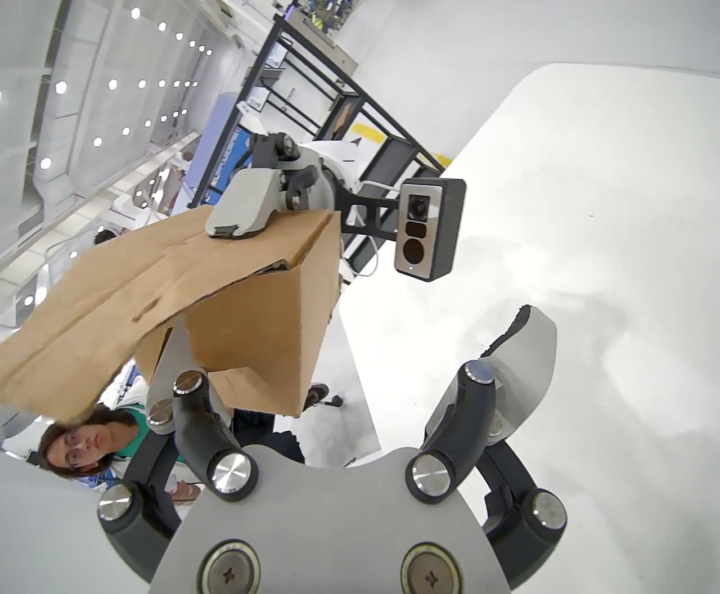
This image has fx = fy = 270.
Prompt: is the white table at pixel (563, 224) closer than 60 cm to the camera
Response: yes

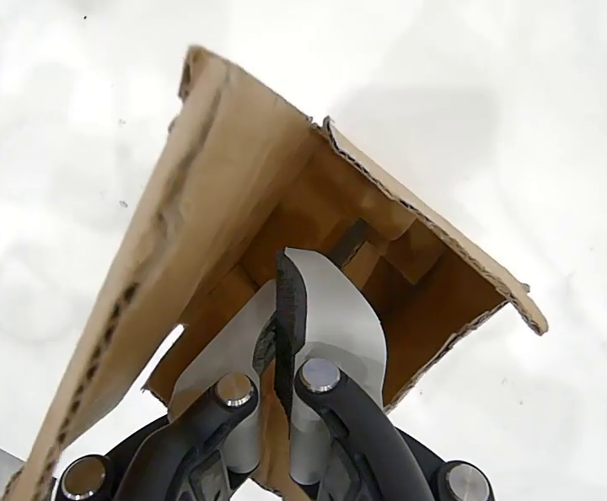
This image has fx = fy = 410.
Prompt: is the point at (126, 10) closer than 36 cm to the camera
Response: yes

